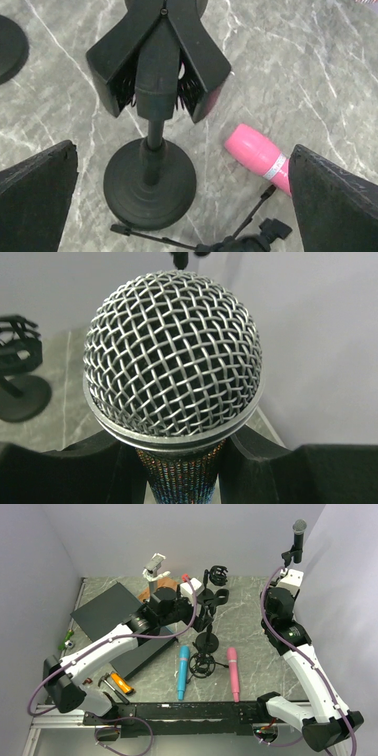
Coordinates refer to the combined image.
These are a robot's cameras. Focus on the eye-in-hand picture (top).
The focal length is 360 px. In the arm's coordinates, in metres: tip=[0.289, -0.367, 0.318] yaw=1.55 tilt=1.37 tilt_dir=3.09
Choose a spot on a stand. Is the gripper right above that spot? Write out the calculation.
Stand: pixel (150, 184)
Going straight down, the gripper lands at: (154, 239)
Gap right in the image ≈ -0.009 m
Gap up in the image ≈ 0.057 m
Image right, in the arm's axes = (cos(yaw), sin(yaw)) = (cos(1.55), sin(1.55)) = (0.021, 1.000)
Image up, in the arm's axes = (-sin(yaw), cos(yaw)) = (-1.000, 0.021)
Move = gap right * image right + gap up * image up = -0.009 * (0.021, 1.000) + 0.057 * (-1.000, 0.021) = (-0.057, -0.008) m
Target = tip + move = (0.289, -0.367) + (-0.057, -0.008) = (0.232, -0.375) m
Length of the move = sqrt((-0.057)^2 + (-0.008)^2) = 0.058 m
Lined up (within 0.02 m)? 0.058 >= 0.02, so no
